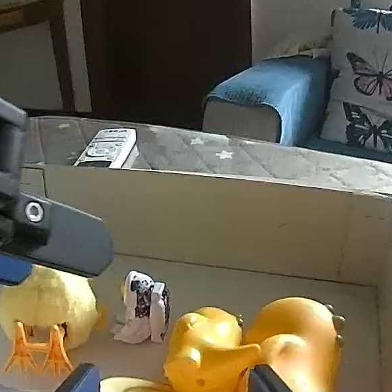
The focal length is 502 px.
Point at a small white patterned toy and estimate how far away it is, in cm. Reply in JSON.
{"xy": [143, 306], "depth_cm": 26.6}
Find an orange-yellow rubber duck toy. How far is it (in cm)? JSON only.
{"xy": [227, 350], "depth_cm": 20.9}
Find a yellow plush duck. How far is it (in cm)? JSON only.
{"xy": [49, 303], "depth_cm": 24.1}
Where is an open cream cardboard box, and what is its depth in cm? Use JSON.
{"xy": [241, 220], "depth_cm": 31.7}
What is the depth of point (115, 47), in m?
2.347
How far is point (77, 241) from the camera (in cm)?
14.3
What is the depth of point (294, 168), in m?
0.491
